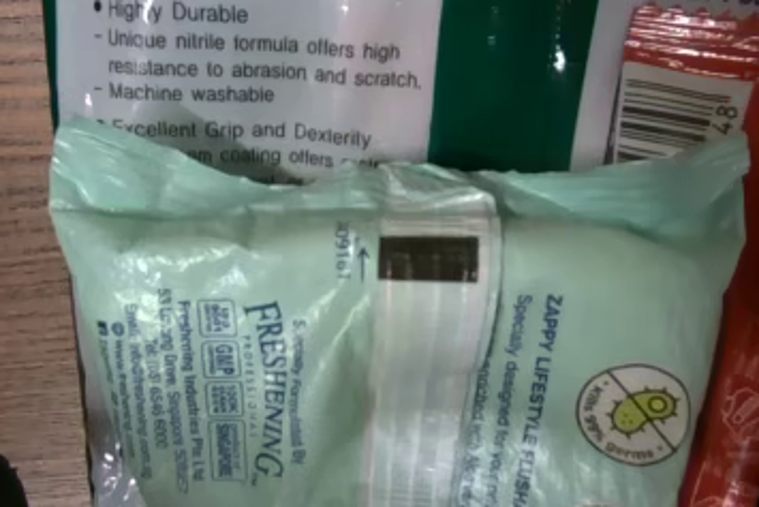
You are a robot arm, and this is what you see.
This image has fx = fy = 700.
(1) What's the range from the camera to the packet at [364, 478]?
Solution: Approx. 86 millimeters.
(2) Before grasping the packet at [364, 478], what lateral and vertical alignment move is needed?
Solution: Left by 2 millimeters, then up by 9 millimeters.
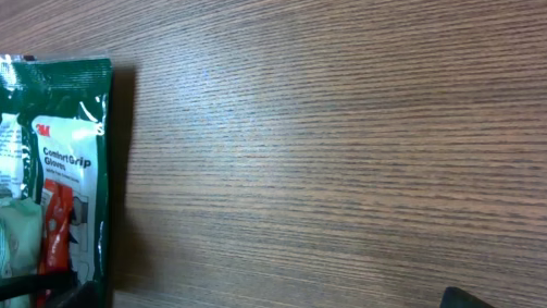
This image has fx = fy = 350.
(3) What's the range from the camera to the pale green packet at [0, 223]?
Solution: Approx. 217 millimeters.
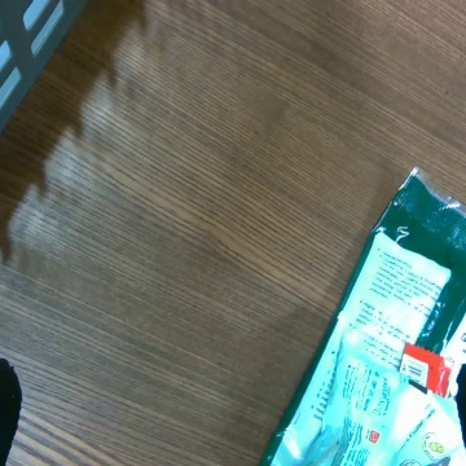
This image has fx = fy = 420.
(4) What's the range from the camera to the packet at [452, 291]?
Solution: Approx. 256 millimeters.
